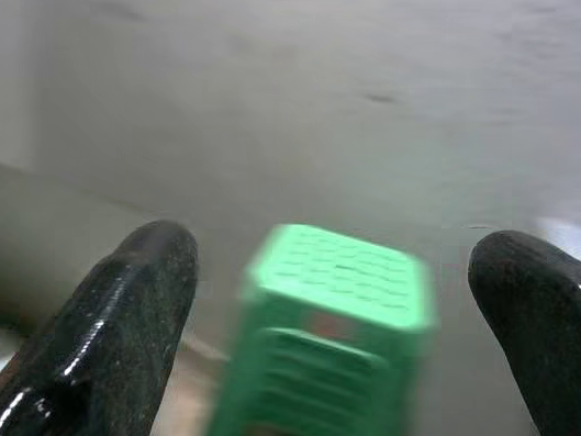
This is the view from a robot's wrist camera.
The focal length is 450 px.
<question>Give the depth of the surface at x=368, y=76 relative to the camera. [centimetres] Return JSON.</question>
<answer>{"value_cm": 80.9}</answer>
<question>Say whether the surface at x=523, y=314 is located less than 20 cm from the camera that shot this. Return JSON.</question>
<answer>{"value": true}</answer>
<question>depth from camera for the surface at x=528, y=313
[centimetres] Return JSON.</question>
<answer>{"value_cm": 8.0}</answer>
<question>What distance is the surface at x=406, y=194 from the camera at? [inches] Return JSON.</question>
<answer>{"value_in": 32.5}</answer>
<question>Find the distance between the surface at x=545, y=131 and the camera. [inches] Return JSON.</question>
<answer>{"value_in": 29.2}</answer>
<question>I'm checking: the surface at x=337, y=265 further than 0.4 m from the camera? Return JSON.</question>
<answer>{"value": true}</answer>
